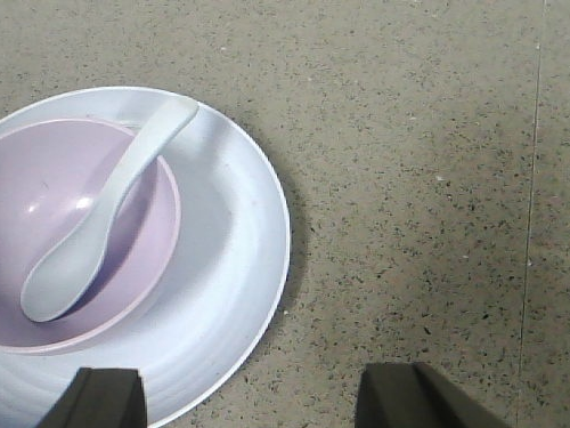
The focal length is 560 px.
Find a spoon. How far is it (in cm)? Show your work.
Location: (63, 274)
Opposite edges: (29, 318), (196, 102)
Span in the image = sqrt((196 - 29)**2 + (318 - 102)**2) = 273 px
Physical span ~ 15.1 cm
Depth = focal length * physical span / span in the image = 560 * 15.1 / 273 = 31.0 cm
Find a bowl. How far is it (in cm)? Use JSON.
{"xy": [15, 196], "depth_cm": 33.6}
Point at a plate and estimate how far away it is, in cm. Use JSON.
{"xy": [218, 291], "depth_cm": 32.5}
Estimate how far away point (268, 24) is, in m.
0.433
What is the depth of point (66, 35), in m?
0.442
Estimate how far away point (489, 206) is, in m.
0.347
